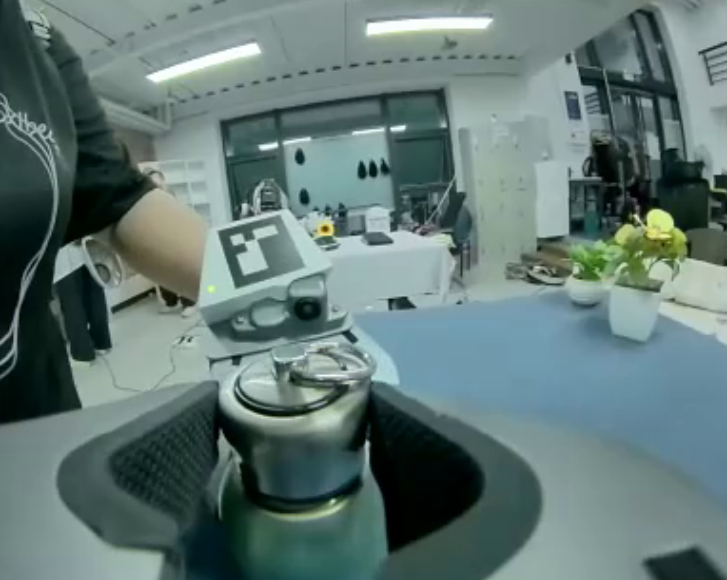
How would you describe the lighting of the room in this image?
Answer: Brightly lit, with overhead ceiling lights.
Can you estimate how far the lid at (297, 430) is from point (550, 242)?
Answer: ~4.549 m
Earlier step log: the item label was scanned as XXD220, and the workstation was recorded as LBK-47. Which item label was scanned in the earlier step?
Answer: XXD220
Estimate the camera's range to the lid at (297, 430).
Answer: ~0.087 m
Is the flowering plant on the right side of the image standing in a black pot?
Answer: No, the flowering plant is in a white pot.
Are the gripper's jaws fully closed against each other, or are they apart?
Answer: Apart, with an object between them.
